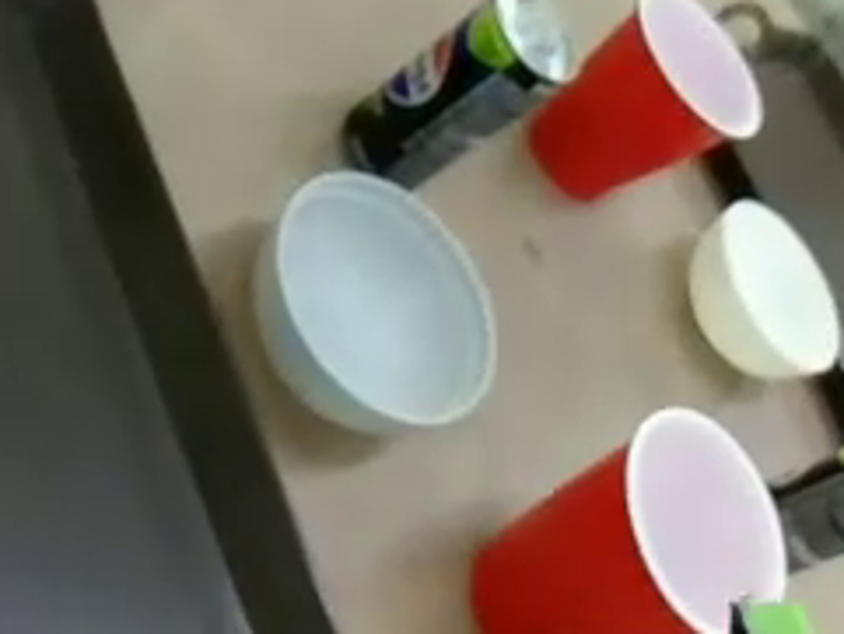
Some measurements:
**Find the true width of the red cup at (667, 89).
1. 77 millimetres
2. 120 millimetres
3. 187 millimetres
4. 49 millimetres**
1. 77 millimetres

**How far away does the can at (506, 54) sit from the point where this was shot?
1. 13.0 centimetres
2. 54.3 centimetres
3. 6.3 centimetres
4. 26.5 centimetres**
2. 54.3 centimetres

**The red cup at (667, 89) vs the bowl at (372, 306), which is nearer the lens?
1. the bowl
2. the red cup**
1. the bowl

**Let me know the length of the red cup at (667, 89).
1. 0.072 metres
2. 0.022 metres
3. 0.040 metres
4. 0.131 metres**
4. 0.131 metres

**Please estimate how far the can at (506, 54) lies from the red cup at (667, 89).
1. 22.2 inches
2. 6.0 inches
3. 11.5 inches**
2. 6.0 inches

